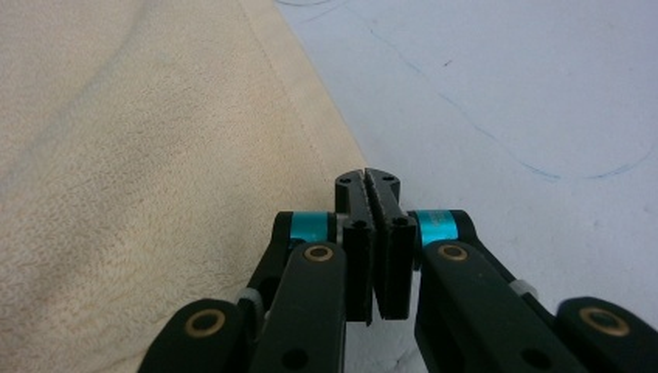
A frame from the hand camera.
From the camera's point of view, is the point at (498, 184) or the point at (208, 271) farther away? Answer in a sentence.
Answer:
That would be the point at (498, 184).
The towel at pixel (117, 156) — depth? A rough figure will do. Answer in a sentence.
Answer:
I'd estimate 108 millimeters.
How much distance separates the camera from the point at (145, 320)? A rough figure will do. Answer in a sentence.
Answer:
I'd estimate 89 millimeters.
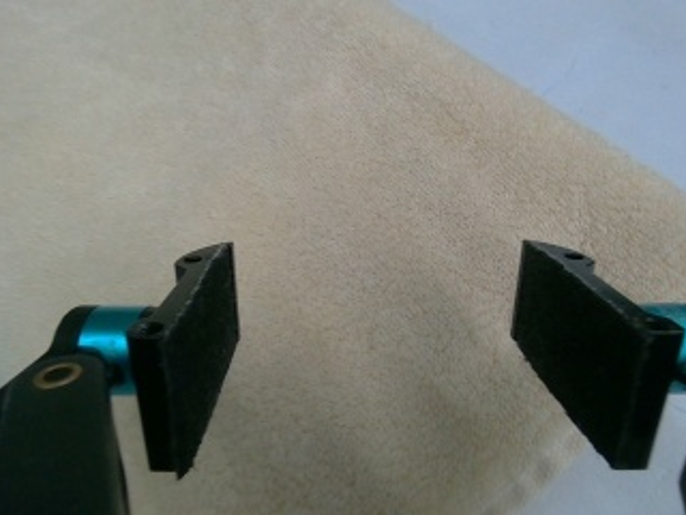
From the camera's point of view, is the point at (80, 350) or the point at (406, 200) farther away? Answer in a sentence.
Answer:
That would be the point at (406, 200).
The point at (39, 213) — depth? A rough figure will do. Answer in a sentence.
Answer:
I'd estimate 166 millimeters.
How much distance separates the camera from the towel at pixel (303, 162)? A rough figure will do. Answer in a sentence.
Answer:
I'd estimate 172 millimeters.
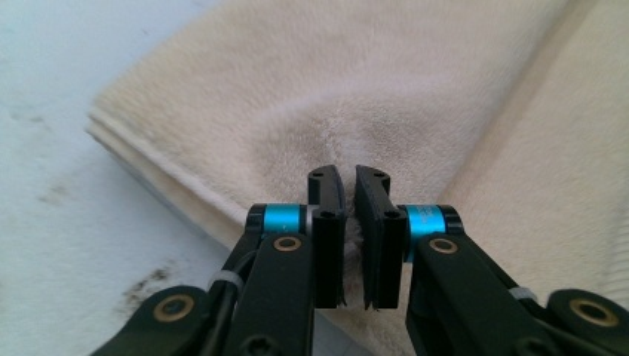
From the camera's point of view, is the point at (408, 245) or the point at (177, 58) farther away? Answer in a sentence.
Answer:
That would be the point at (177, 58).
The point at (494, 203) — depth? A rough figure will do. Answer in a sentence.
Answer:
I'd estimate 139 millimeters.
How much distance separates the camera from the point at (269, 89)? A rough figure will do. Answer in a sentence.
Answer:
I'd estimate 162 millimeters.
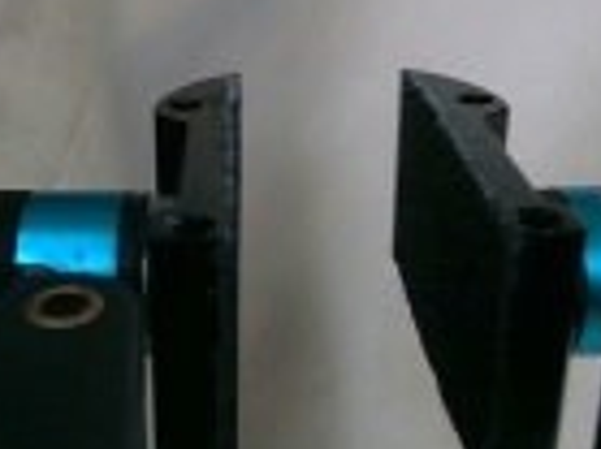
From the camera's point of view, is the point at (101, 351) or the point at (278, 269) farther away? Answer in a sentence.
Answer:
That would be the point at (278, 269).
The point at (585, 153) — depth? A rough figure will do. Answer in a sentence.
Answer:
I'd estimate 182 millimeters.
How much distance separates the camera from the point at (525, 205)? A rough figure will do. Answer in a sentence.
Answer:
I'd estimate 81 millimeters.
